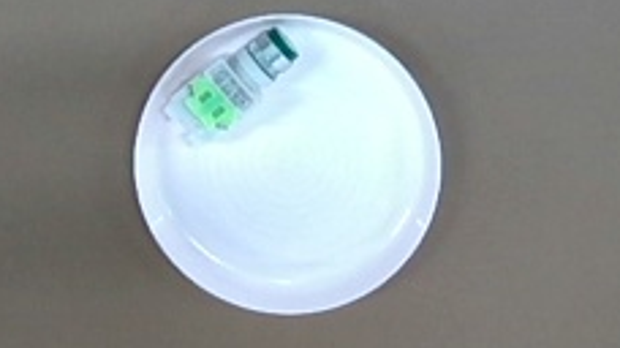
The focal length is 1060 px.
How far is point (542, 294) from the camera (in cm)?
65.9
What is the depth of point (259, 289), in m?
0.652
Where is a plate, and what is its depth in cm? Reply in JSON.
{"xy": [292, 213], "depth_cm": 65.1}
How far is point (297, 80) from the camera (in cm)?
64.0
